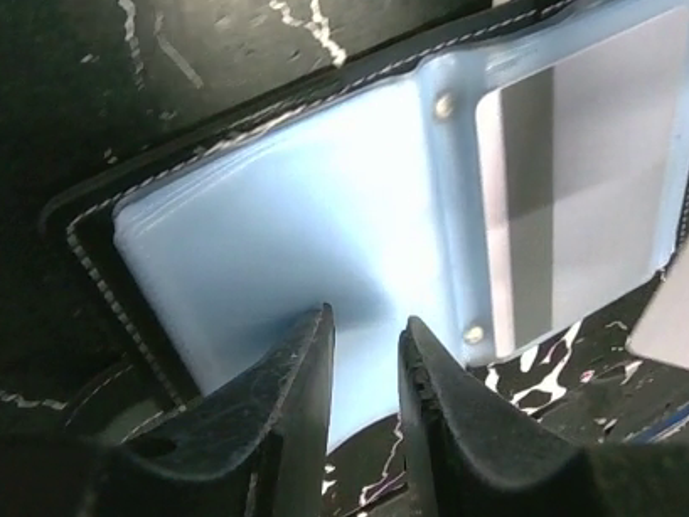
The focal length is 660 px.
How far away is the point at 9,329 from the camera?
0.399 ft

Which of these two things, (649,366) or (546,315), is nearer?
(546,315)

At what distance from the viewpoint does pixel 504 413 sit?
0.09 metres

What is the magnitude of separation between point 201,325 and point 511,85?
0.08 m

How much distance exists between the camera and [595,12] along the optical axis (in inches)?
5.11

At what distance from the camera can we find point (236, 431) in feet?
0.27

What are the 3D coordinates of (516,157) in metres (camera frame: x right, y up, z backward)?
(0.037, 0.022, -0.140)

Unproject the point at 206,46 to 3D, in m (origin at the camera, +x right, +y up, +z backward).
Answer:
(-0.023, 0.035, -0.108)

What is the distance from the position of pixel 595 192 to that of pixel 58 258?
121mm

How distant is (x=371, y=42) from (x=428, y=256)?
2.05 inches

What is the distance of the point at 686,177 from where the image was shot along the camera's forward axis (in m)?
0.18

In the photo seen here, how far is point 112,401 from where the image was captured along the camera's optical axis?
5.60 inches

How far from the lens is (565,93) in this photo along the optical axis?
0.445 ft

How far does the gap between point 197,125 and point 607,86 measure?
8.8cm

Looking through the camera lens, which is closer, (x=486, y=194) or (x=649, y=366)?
(x=486, y=194)

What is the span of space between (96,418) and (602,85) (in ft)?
0.43

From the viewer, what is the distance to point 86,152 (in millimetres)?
109

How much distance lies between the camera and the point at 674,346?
0.12 m

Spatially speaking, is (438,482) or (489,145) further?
(489,145)

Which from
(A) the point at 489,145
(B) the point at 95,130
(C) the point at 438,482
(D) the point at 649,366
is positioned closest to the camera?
(C) the point at 438,482

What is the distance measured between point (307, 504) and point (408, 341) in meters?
0.03

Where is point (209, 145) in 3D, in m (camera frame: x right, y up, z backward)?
(-0.024, 0.020, -0.117)

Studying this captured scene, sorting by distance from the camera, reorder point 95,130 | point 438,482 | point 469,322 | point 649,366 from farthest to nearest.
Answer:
point 649,366 > point 469,322 > point 95,130 > point 438,482
